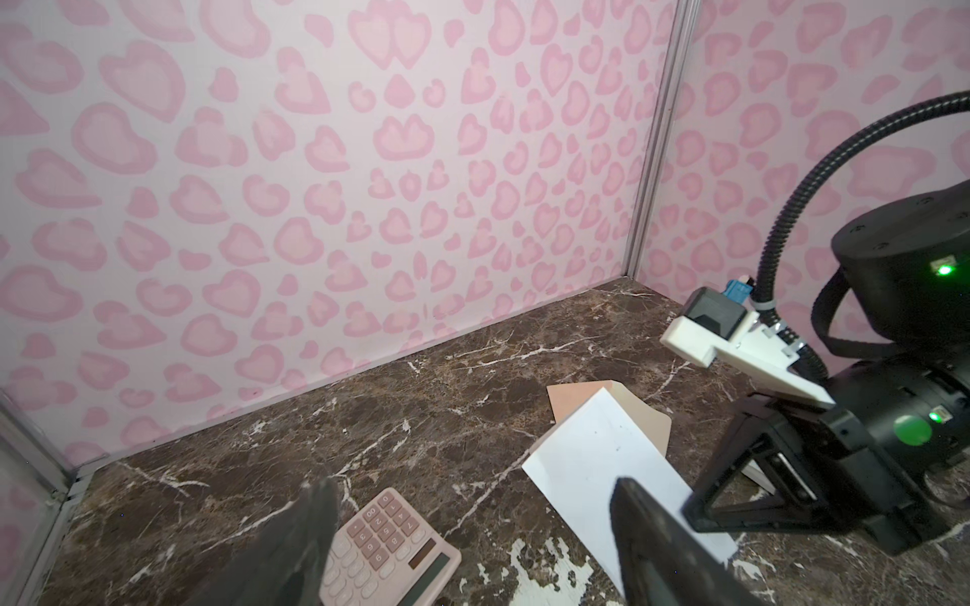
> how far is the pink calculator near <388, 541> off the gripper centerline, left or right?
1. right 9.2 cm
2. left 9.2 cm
2. left 9.2 cm
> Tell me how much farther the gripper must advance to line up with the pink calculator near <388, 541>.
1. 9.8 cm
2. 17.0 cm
2. 17.0 cm
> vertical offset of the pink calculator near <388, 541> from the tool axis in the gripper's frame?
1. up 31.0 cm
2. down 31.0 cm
2. down 31.0 cm
